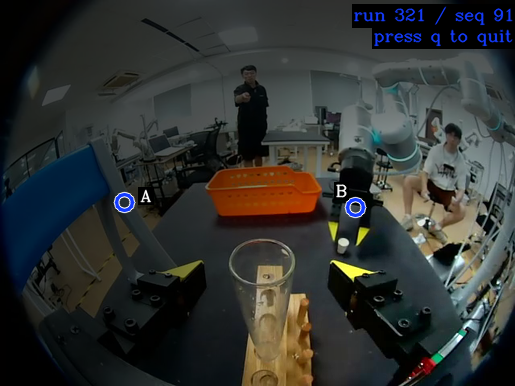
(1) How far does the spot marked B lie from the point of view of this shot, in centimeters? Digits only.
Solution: 45.5
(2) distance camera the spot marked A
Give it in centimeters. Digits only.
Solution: 15.3
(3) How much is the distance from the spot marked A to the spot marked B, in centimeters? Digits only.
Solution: 52.8
